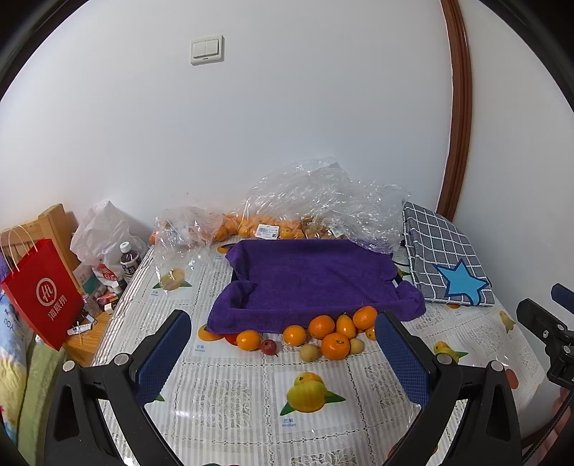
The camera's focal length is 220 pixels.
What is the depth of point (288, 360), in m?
0.30
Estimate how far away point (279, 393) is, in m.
0.25
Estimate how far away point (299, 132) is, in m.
0.54
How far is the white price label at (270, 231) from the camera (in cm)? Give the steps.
Physical size ≈ 5.7 cm
Endpoints: (256, 230), (278, 233)
Size in pixels = √((278 - 256)² + (233 - 230)²) = 22 px
Distance = focal length × physical size / size in pixels = 220 × 5.7 / 22 = 57.0 cm
